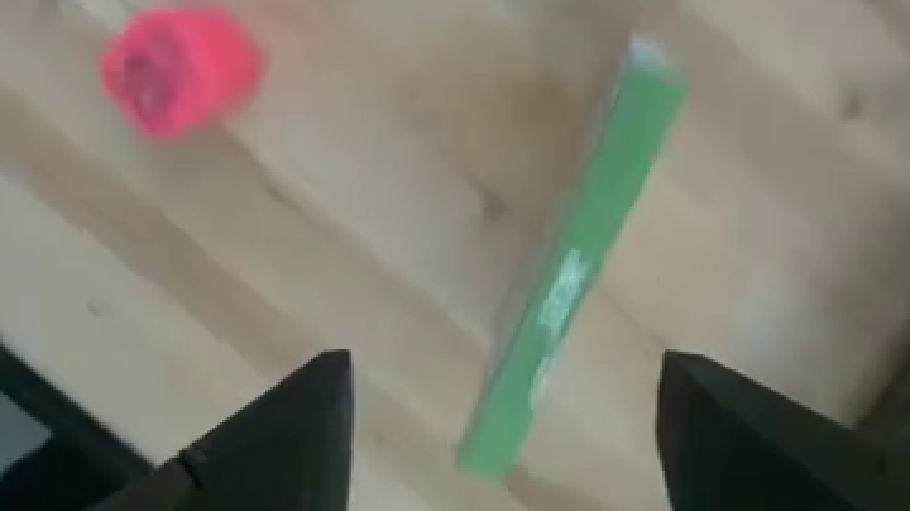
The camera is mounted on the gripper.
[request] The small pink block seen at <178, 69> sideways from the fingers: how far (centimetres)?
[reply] Left by 9.1 cm
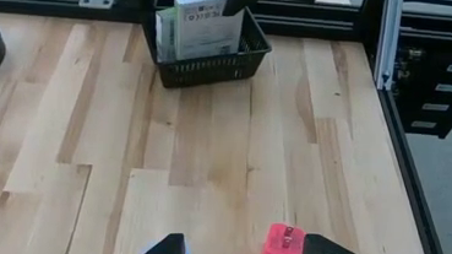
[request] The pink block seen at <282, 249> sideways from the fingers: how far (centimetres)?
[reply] Right by 5.7 cm
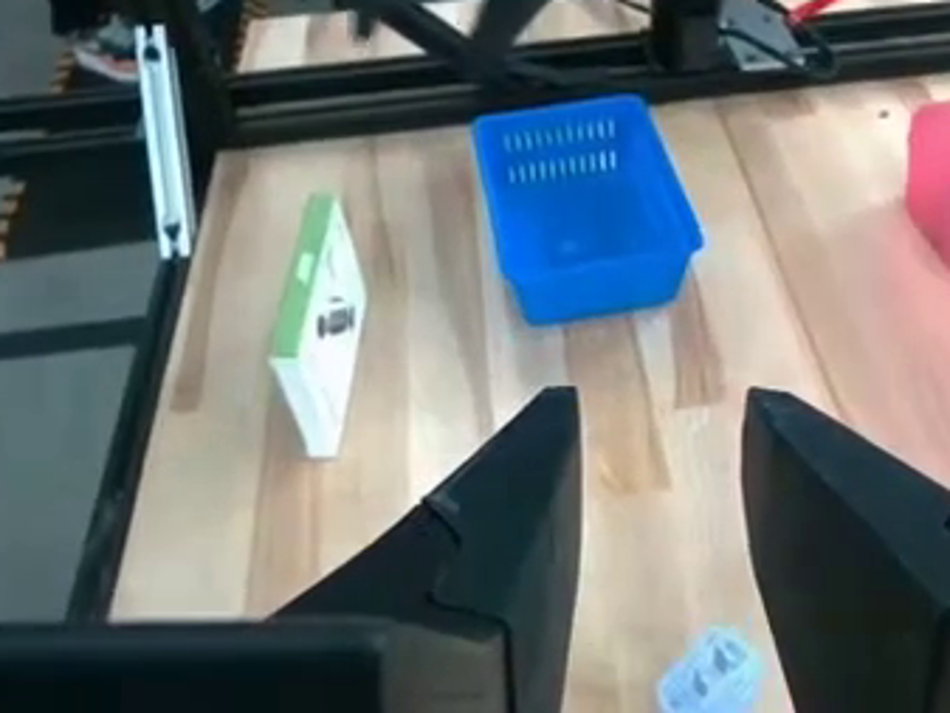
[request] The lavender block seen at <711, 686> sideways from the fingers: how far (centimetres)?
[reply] Right by 3.7 cm
